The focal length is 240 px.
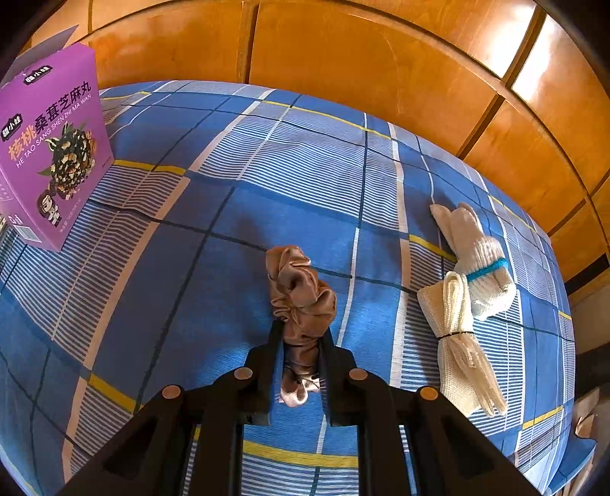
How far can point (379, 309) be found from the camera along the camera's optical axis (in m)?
0.139

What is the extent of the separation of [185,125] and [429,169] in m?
0.280

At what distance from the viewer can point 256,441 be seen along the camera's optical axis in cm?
9.0

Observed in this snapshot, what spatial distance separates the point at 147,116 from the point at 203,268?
0.227 m

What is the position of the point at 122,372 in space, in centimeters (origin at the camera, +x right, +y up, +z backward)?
(-9.5, -5.7, -9.0)

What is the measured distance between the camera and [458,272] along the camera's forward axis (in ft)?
0.497

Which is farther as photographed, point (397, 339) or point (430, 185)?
point (430, 185)

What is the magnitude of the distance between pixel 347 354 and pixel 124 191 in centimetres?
19.2

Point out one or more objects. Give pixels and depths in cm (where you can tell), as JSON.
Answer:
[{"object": "blue plaid cloth", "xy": [214, 198], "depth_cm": 15.3}, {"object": "purple snack box", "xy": [50, 149]}, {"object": "cream rolled cloth", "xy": [454, 332], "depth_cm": 11.7}, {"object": "blue band", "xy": [488, 270]}]

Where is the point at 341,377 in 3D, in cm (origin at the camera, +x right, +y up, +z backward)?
(1.5, -4.1, -7.8)

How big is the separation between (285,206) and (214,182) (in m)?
0.058

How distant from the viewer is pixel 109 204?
133mm

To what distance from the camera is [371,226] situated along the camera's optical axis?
0.169 m

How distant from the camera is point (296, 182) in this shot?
0.175 m

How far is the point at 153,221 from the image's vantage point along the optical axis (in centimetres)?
13.5

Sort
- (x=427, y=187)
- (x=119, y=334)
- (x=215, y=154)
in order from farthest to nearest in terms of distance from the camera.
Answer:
1. (x=427, y=187)
2. (x=215, y=154)
3. (x=119, y=334)

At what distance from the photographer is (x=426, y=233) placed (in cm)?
18.0

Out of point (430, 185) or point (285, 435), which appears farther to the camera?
point (430, 185)
